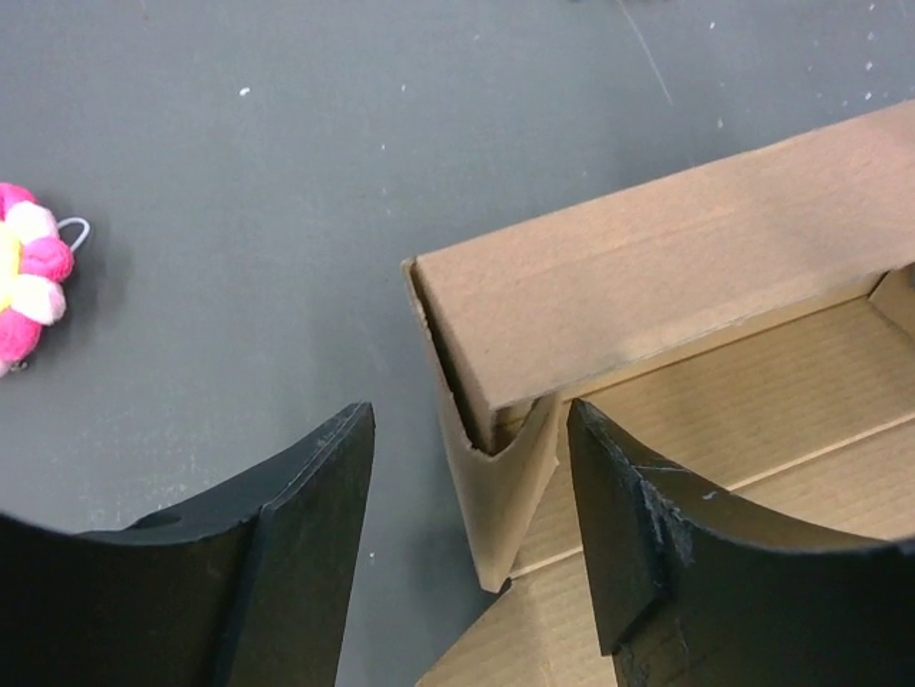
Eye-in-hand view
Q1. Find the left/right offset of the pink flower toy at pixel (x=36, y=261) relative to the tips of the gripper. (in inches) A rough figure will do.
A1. That's 6 in left.

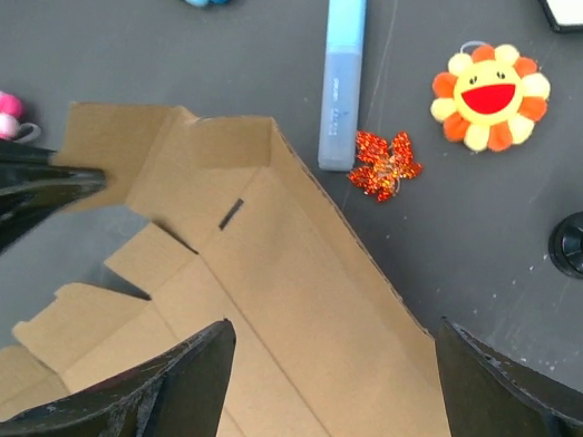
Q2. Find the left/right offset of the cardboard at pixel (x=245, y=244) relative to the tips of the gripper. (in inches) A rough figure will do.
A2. That's 2 in left.

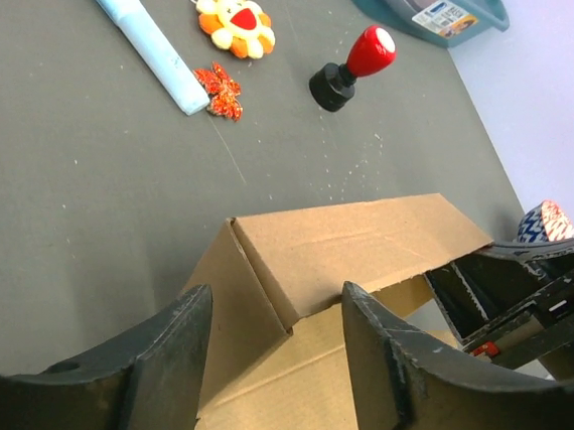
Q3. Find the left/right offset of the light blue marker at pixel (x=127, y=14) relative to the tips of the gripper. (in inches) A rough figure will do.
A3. That's 4 in left.

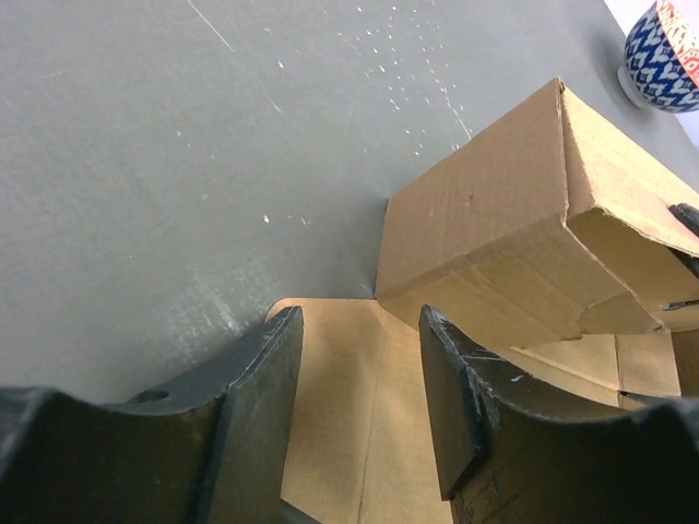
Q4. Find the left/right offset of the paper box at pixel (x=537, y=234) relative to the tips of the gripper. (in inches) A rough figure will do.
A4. That's 2 in right.

